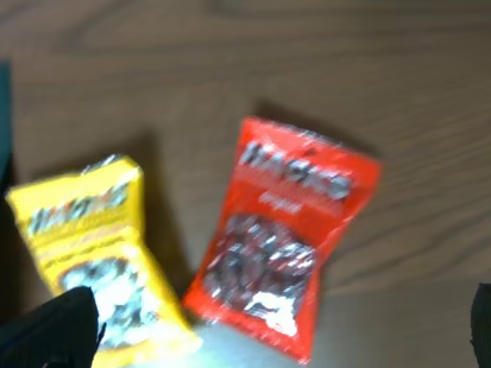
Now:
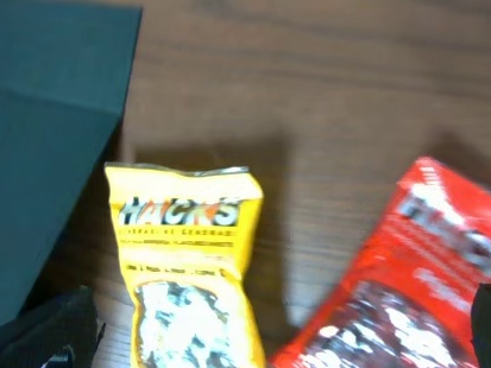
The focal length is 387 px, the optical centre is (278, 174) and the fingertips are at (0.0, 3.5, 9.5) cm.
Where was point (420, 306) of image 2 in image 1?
[269, 220]
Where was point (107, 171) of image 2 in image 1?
[8, 197]
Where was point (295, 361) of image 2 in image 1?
[198, 293]
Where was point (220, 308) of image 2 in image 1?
[129, 269]
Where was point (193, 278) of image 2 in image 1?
[101, 251]
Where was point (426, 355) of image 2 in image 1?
[283, 252]
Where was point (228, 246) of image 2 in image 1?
[124, 218]
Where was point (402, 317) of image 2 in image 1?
[260, 232]
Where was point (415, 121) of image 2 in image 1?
[240, 98]
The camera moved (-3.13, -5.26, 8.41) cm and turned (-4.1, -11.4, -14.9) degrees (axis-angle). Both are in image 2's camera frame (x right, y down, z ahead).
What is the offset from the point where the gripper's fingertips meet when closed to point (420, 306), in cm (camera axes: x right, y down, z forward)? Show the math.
Match in image 1: (269, 220)
Lens distortion: small
Corrected for the turn = (269, 220) rotated by (4.1, 11.4, 14.9) degrees = (338, 199)
Disparity in y = 199 - 306 = -107 px
Pixels from centre = 199 - 174 = 25 px
Depth = (focal length * move down - pixels from centre * move ahead) / disparity = (387 * (-5.26) - 25 * 8.41) / (-107) = (-2035.62 - 210.25) / (-107) = -2245.87 / (-107) = 21.0 cm
Right of the camera = (x - centre x) * depth / focal length = (420 - 278) * 21.0 / 387 = 7.7 cm
Down from the camera = (y - centre y) * depth / focal length = (306 - 174) * 21.0 / 387 = 7.2 cm
Offset = (right, down, depth) - fingertips = (7.7, 7.2, 21.0) - (0.0, 3.5, 9.5) = (7.7, 3.7, 11.5) cm
Is that point where the fingertips would close? no
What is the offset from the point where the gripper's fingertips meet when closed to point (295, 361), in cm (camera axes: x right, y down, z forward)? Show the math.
Match in image 1: (198, 293)
Lens distortion: small
Corrected for the turn = (198, 293) rotated by (4.1, 11.4, 14.9) degrees = (253, 247)
Disparity in y = 247 - 361 = -114 px
Pixels from centre = 247 - 174 = 73 px
Depth = (focal length * move down - pixels from centre * move ahead) / disparity = (387 * (-5.26) - 73 * 8.41) / (-114) = (-2035.62 - 613.93) / (-114) = -2649.55 / (-114) = 23.2 cm
Right of the camera = (x - centre x) * depth / focal length = (295 - 278) * 23.2 / 387 = 1.0 cm
Down from the camera = (y - centre y) * depth / focal length = (361 - 174) * 23.2 / 387 = 11.2 cm
Offset = (right, down, depth) - fingertips = (1.0, 11.2, 23.2) - (0.0, 3.5, 9.5) = (1.0, 7.7, 13.7) cm
Is that point where the fingertips would close? no
